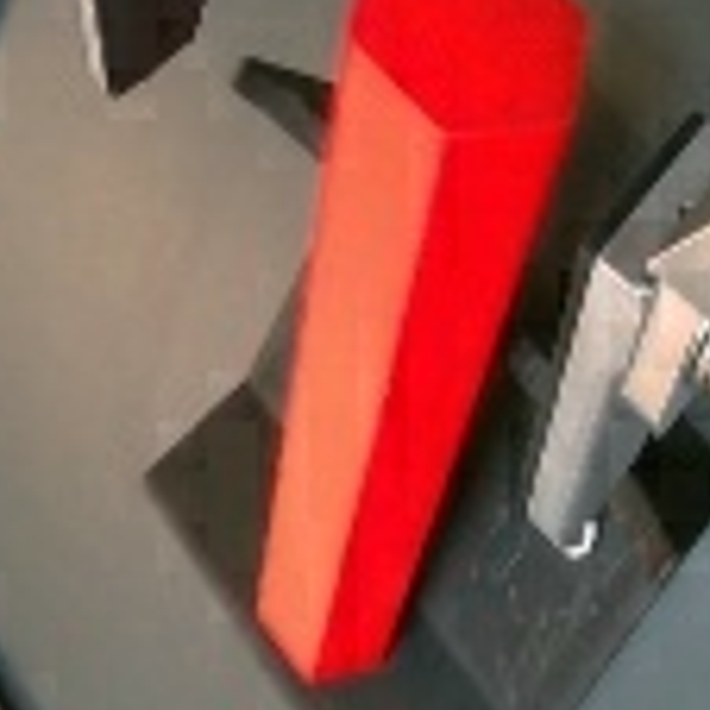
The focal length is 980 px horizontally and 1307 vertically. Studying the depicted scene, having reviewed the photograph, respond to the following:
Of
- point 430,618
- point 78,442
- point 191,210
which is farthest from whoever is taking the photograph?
point 78,442

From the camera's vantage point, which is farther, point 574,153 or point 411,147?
point 574,153

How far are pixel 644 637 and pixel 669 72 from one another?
0.351 ft

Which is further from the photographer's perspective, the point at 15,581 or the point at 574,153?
the point at 15,581

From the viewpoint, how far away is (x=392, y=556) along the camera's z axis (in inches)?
8.97

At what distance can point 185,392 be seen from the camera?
0.323 metres

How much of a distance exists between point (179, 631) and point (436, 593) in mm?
101

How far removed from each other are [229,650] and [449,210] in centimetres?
19.5

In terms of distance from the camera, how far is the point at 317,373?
19.7cm

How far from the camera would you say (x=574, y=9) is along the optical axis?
16.2 centimetres

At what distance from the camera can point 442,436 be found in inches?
7.85

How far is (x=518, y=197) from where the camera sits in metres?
0.158

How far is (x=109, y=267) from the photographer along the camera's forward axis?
0.336 m

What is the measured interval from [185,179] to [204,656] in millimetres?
119

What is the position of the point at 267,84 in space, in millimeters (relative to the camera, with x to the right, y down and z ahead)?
(-20, -45, 219)

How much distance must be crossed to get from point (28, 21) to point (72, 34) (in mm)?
22

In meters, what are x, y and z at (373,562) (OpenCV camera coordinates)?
(0.004, 0.036, 0.226)

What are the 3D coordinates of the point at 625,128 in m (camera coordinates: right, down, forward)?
(0.067, -0.042, 0.253)

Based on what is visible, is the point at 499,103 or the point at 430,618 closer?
the point at 499,103

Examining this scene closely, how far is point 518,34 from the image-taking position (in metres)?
0.157

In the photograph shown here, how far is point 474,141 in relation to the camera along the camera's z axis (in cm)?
14.6

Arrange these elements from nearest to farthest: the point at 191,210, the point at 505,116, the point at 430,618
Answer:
the point at 505,116 → the point at 430,618 → the point at 191,210

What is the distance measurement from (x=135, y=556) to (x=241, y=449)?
0.070m
